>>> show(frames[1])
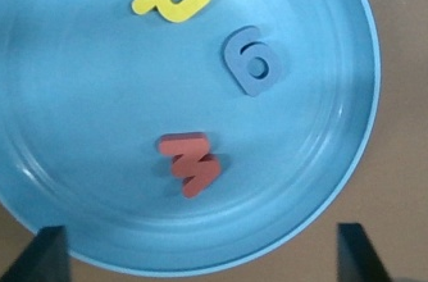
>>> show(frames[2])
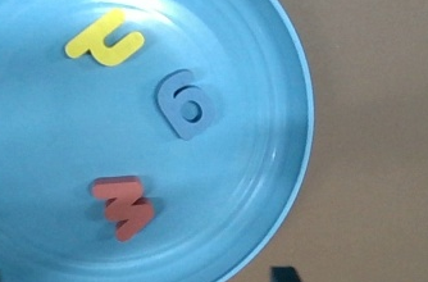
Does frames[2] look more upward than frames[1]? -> yes
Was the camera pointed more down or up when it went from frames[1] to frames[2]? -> up
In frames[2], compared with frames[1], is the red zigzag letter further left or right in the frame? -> left
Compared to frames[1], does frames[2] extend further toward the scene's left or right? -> right
